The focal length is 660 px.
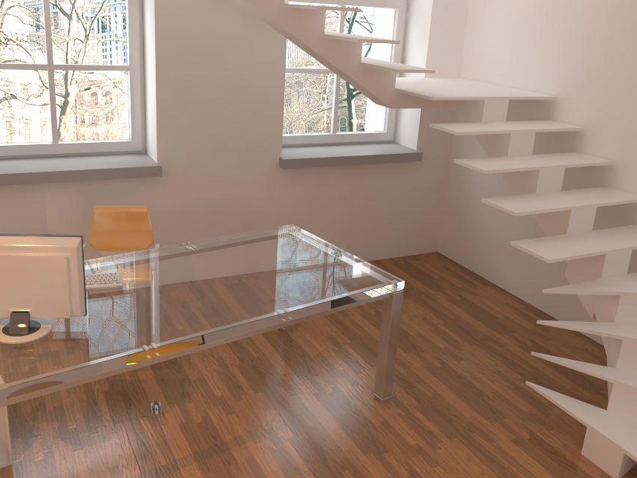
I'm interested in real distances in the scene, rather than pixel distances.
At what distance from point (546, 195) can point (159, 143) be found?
8.81ft

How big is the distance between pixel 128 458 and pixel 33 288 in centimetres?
101

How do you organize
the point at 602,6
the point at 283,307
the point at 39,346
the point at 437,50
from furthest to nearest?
the point at 437,50 → the point at 602,6 → the point at 283,307 → the point at 39,346

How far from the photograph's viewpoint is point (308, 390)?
12.8ft

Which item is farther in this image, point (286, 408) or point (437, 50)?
point (437, 50)

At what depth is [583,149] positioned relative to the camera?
4.67 meters

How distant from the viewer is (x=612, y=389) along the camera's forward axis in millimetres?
3532

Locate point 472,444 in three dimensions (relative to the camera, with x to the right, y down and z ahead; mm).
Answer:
(819, 1092, 3524)

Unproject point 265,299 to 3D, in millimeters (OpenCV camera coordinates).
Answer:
(-266, 304, 3301)

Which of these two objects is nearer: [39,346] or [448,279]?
[39,346]

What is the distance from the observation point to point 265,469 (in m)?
3.24

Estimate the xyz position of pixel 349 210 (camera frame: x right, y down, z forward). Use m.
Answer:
(0.27, -0.25, 5.68)

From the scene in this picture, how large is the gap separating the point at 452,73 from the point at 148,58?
8.51 ft

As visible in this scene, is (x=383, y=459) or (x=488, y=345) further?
(x=488, y=345)

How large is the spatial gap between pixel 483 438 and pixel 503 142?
1.95 meters

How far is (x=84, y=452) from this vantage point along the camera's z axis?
3.27 m

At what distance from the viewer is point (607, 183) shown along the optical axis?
4514 mm

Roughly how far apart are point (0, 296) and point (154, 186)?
2.13 m

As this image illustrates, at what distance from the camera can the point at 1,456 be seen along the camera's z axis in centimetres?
314

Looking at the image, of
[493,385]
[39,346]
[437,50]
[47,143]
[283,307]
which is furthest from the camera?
[437,50]

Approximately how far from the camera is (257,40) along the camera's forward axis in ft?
15.8

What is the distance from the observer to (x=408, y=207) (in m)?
5.97

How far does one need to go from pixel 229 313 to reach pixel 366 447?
3.40 feet
